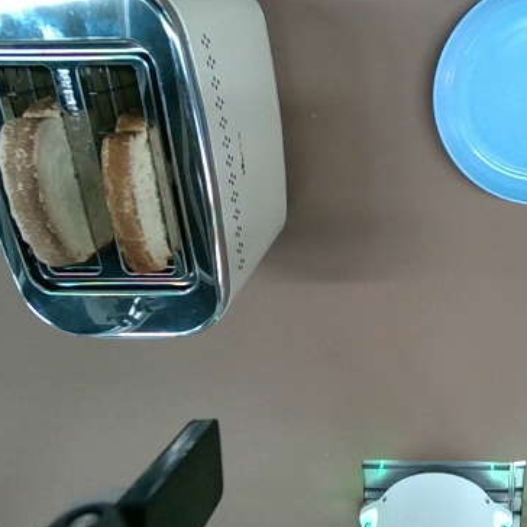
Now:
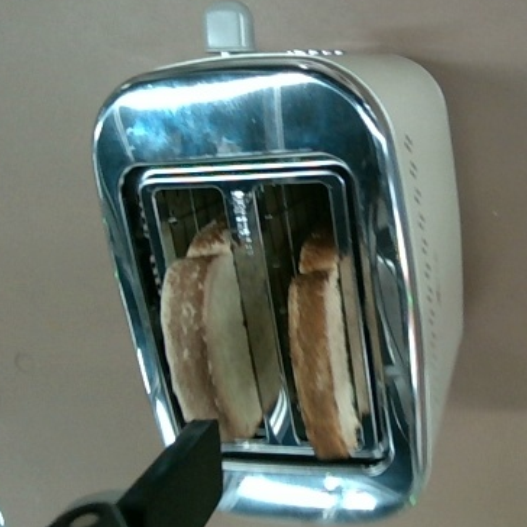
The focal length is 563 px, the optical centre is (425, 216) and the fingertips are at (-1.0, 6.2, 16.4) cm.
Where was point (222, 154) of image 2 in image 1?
[47, 38]
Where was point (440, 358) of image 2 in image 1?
[248, 216]
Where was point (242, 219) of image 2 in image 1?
[69, 91]
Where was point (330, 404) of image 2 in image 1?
[135, 224]
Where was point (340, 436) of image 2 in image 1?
[147, 251]
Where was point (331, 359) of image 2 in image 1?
[135, 191]
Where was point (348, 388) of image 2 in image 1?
[159, 224]
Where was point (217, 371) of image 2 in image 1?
[48, 202]
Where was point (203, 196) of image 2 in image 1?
[42, 79]
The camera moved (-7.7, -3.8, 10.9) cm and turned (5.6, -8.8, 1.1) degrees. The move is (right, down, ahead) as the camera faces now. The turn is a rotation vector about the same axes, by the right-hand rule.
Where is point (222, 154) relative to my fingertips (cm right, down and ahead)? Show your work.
Match in image 1: (47, 38)
Lens distortion: too large to triangulate
Estimated depth ≈ 25.0 cm
Right of the camera = (x - centre x) · depth / focal length = (222 - 425) · 25.0 / 563 = -9.0 cm
Down from the camera = (y - centre y) · depth / focal length = (154 - 216) · 25.0 / 563 = -2.8 cm
From the fingertips = (right, down, depth) - fingertips = (-9.0, -2.8, 25.0) - (-1.0, 6.2, 16.4) = (-8.0, -9.0, 8.6) cm
Between the fingers? no
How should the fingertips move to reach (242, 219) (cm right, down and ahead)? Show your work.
Match in image 1: (69, 91)
Lens distortion: too large to triangulate
Estimated depth ≈ 26.1 cm
Right of the camera = (x - centre x) · depth / focal length = (242 - 425) · 26.1 / 563 = -8.5 cm
Down from the camera = (y - centre y) · depth / focal length = (219 - 216) · 26.1 / 563 = 0.1 cm
From the fingertips = (right, down, depth) - fingertips = (-8.5, 0.1, 26.1) - (-1.0, 6.2, 16.4) = (-7.5, -6.1, 9.7) cm
Between the fingers? no
